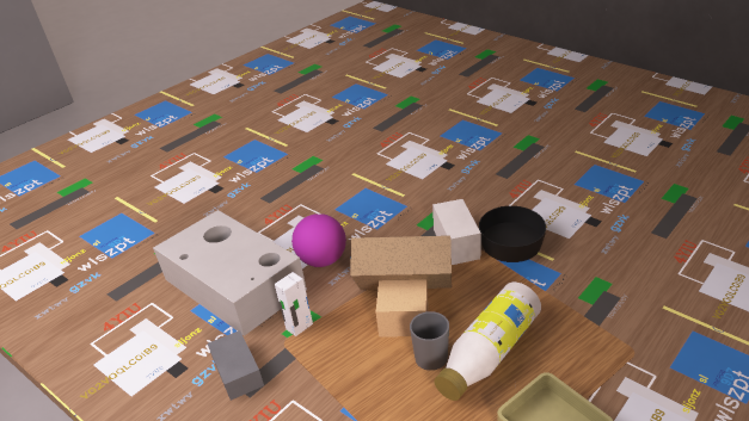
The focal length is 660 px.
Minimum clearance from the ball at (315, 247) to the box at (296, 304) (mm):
67
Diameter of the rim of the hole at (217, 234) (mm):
33
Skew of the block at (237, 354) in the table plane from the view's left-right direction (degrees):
64
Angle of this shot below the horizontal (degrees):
36
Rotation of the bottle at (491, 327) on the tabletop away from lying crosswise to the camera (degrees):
51
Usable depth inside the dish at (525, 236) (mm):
24
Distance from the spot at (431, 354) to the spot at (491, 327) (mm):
66
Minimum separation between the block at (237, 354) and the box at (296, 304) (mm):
47
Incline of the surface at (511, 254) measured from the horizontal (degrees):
81
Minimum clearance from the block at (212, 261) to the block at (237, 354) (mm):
16
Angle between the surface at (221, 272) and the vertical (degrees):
90
